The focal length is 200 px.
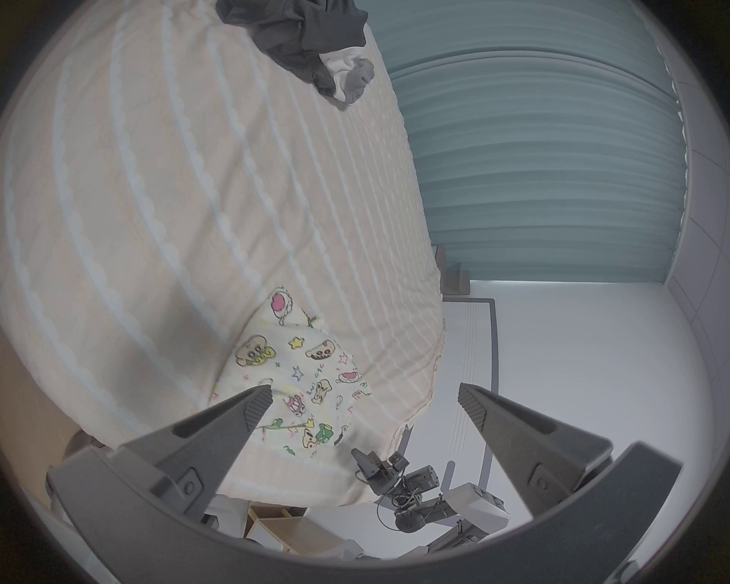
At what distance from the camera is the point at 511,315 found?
125.9 cm

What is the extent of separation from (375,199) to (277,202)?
37.1 centimetres

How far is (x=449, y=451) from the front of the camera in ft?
2.44

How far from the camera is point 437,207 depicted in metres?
1.43

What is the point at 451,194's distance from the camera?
1.32m

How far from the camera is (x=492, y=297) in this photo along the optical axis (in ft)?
4.80

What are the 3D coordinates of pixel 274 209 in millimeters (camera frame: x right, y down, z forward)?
(-137, -127, 273)

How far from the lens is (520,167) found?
3.192ft

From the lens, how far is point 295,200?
31.0 cm

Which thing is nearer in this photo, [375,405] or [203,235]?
[203,235]

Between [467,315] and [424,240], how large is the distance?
2.275 feet

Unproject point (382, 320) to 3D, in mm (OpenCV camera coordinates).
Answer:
(56, 87, 611)

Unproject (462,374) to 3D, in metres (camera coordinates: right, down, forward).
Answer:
(0.587, 0.493, 1.054)

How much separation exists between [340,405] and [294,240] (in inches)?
13.09

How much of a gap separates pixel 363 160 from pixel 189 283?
53.7cm

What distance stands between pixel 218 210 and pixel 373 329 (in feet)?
1.52

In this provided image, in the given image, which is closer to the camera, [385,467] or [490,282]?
[385,467]

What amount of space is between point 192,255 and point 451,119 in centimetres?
156.9

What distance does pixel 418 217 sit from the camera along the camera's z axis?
1048 mm

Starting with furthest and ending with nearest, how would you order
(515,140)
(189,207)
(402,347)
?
1. (515,140)
2. (402,347)
3. (189,207)

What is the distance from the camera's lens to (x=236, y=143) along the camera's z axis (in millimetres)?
202

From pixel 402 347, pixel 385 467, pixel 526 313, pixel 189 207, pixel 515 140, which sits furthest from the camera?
pixel 526 313

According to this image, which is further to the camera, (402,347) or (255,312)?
(402,347)
